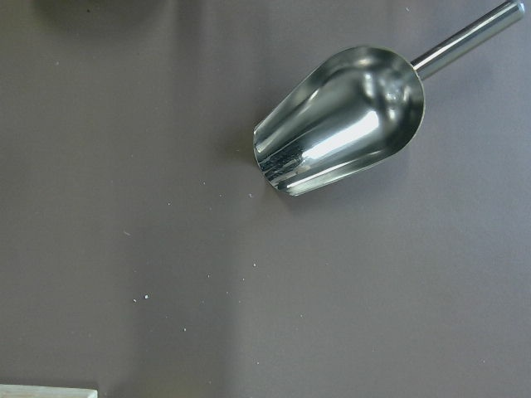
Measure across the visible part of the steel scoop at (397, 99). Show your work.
Real span ~ 7.8 cm
Opposite edges: (370, 47), (415, 132)
Span in pixels = sqrt((415 - 370)**2 + (132 - 47)**2) = 96 px
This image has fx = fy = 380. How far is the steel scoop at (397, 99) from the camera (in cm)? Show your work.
Depth = focal length * real span / span in pixels = 380 * 7.8 / 96 = 30.9 cm
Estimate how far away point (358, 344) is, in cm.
33.7
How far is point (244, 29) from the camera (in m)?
0.357
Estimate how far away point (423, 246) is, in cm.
34.0
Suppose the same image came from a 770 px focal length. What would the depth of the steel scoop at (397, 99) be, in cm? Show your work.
Depth = focal length * real span / span in pixels = 770 * 7.8 / 96 = 62.6 cm
